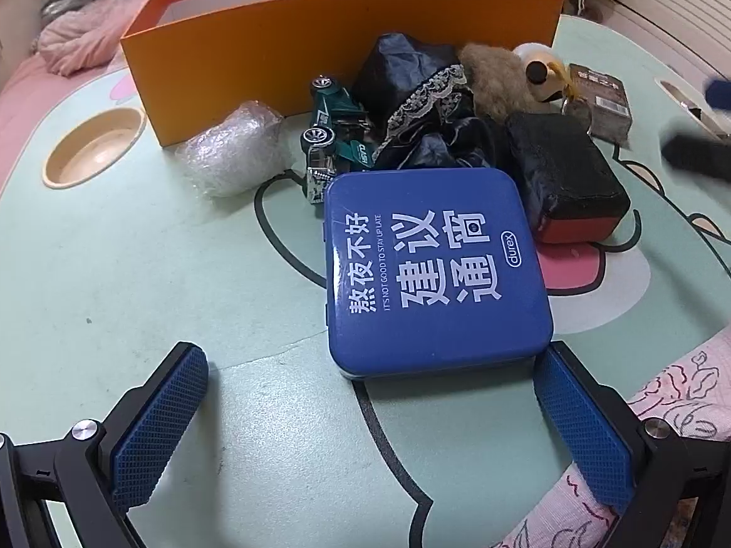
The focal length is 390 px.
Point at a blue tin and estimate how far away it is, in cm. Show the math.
Position in the image: (434, 273)
Endpoints: (327, 278), (537, 259)
Apparent size = √((537 - 327)² + (278 - 259)²) = 211 px
True size ≈ 6.2 cm
Depth = focal length × true size / apparent size = 390 × 6.2 / 211 = 11.5 cm
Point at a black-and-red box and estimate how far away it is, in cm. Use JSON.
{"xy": [566, 180], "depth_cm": 12.6}
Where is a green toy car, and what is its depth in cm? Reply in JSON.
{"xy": [334, 136], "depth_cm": 15.0}
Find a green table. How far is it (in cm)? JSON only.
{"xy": [120, 261], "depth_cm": 13.1}
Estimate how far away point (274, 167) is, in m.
0.161
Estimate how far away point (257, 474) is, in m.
0.090
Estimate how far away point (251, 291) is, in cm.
12.8
